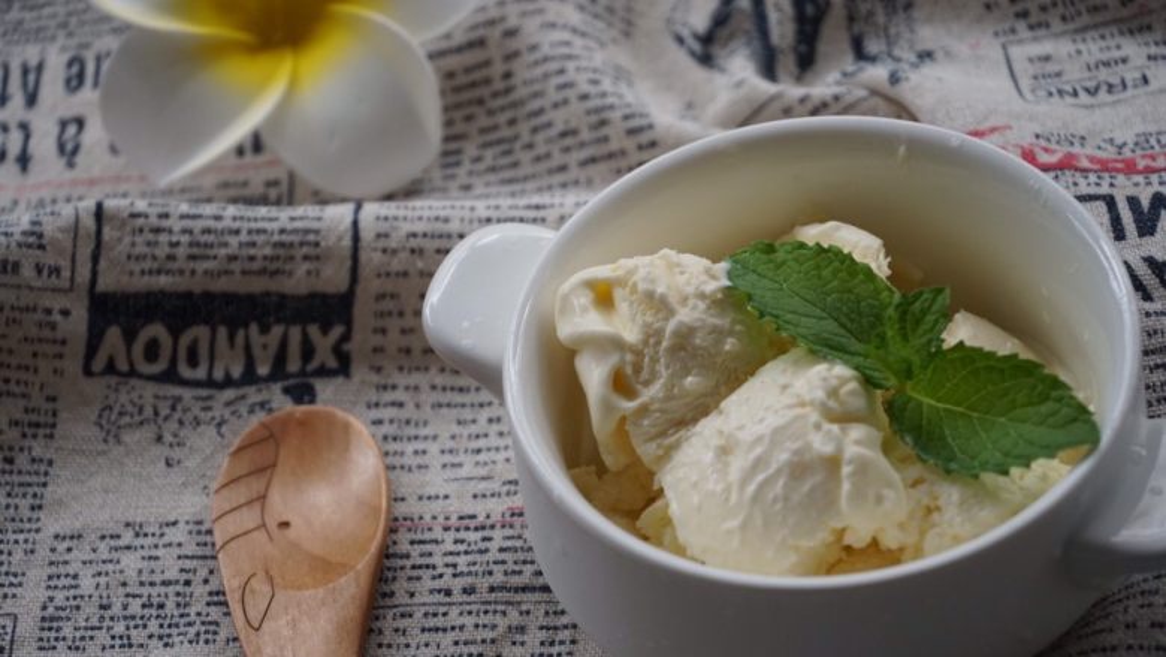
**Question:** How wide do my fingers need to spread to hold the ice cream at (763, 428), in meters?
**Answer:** About 0.075 meters across.

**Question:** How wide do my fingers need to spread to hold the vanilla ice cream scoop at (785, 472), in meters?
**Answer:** About 0.036 meters across.

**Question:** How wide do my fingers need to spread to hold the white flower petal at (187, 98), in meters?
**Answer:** About 0.031 meters across.

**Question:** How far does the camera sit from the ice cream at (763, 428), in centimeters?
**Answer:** Depth: 31.0 centimeters.

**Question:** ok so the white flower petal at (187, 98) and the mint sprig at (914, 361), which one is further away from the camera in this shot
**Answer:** Farther: the white flower petal

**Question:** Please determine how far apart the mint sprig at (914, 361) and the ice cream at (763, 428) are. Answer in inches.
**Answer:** The distance is about 1.1 inches.

